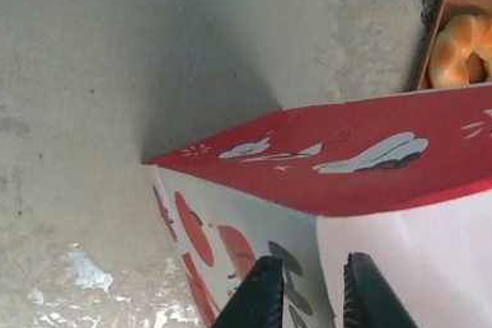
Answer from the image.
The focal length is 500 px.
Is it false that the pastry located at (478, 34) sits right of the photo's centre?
No.
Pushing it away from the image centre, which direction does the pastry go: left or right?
Right.
